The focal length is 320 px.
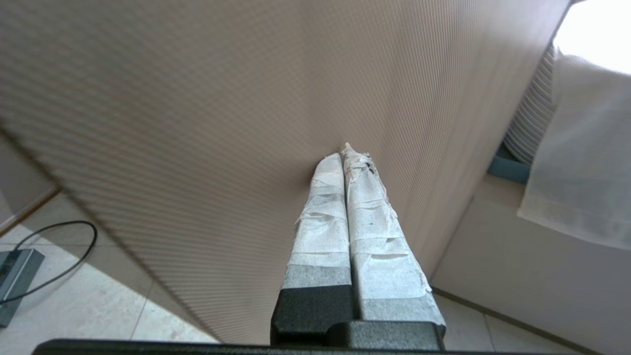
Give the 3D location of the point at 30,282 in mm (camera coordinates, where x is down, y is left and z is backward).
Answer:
(312, 865, -951)

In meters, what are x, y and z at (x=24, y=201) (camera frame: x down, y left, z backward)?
(0.076, 1.029, -1.107)

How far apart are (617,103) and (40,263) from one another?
1.446 meters

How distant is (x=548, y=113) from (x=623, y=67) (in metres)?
0.098

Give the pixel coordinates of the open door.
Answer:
(221, 108)

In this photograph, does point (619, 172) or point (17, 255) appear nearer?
point (619, 172)

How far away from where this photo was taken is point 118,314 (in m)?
0.879

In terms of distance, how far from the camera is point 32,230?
1083 millimetres

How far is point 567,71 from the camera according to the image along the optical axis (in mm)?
433

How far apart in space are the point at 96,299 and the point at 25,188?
0.529 meters

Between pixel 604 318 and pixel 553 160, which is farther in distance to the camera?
pixel 604 318

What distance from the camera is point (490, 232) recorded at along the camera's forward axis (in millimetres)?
609

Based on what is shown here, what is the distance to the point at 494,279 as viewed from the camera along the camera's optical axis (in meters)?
0.706

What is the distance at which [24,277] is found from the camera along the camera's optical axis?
93.5 cm

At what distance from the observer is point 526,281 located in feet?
2.170

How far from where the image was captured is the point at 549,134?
48.2 cm

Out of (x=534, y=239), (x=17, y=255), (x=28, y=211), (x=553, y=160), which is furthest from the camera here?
(x=28, y=211)

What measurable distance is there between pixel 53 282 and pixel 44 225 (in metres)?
0.266
